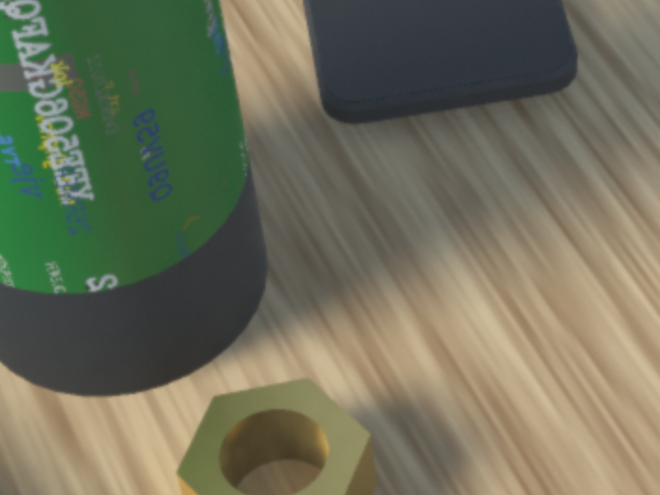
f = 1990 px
Q: What's the depth to the nut at [264, 439], in m?
A: Close to 0.464 m.
Q: Calculate the distance from the nut at [264, 439] to the surface at [346, 419]. Use m.
A: About 0.023 m apart.
Q: Tell me the distance from the viewpoint to the surface at [225, 438]. Use m.
A: About 0.452 m from the camera.
Q: What's farther from the viewpoint: the surface at [343, 210] or the surface at [346, 419]?
A: The surface at [343, 210] is farther.
Q: How far into the scene is the surface at [15, 271], counting from the camera, in m?
A: 0.456 m from the camera.
